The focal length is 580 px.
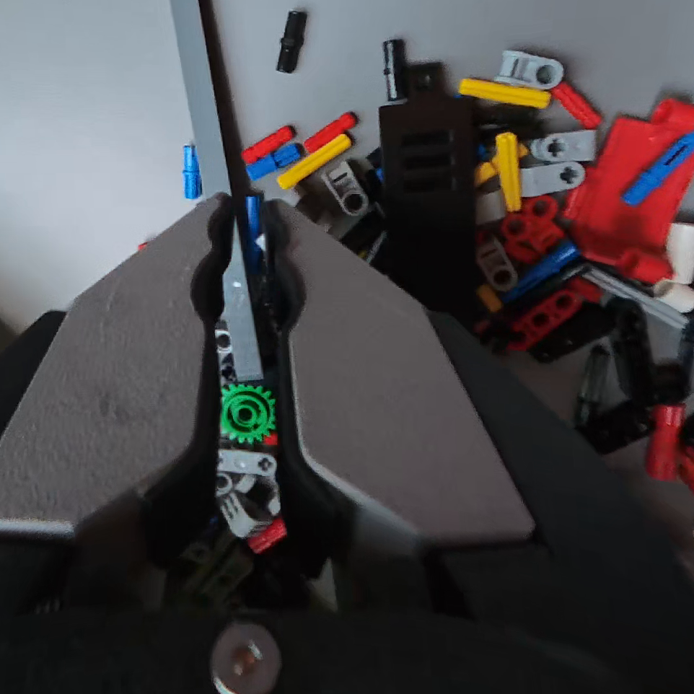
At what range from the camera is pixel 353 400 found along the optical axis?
0.083 meters

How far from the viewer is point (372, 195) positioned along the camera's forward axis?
0.544 ft

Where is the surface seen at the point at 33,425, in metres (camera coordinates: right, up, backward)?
(-0.041, -0.010, -0.072)

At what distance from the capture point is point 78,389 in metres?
0.078

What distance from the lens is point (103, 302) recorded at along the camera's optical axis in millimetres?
91

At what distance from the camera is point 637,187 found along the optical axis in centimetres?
16.6

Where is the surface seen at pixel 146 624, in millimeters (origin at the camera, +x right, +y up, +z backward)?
(-19, -25, -55)

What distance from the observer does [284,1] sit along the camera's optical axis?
149 millimetres

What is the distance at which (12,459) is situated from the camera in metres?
0.069

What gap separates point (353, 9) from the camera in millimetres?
151

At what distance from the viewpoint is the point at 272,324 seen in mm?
178

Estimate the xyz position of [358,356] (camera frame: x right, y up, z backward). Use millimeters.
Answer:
(1, -1, -90)
